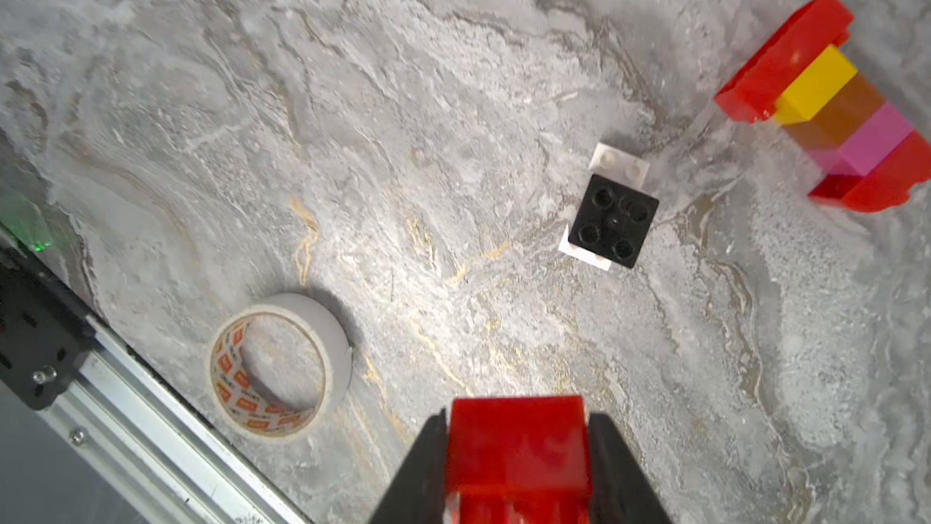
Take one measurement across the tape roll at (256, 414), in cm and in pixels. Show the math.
Actual size ≈ 9.5 cm
Edge pixels: (215, 402), (345, 333)
Size in pixels = √((345 − 215)² + (402 − 333)²) = 147 px
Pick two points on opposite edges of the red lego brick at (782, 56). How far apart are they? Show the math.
Actual size ≈ 2.3 cm
Edge pixels: (767, 41), (799, 74)
Size in pixels = √((799 − 767)² + (74 − 41)²) = 46 px
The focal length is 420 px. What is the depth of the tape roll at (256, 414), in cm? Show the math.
Distance = focal length × actual size ÷ size in pixels = 420 × 9.5 ÷ 147 = 27.1 cm
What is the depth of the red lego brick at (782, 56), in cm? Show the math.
Distance = focal length × actual size ÷ size in pixels = 420 × 2.3 ÷ 46 = 21.0 cm
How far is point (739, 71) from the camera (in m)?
0.246
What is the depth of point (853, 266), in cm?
24.9
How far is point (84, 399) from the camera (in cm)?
31.5
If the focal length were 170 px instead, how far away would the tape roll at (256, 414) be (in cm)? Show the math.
Distance = focal length × actual size ÷ size in pixels = 170 × 9.5 ÷ 147 = 11.0 cm
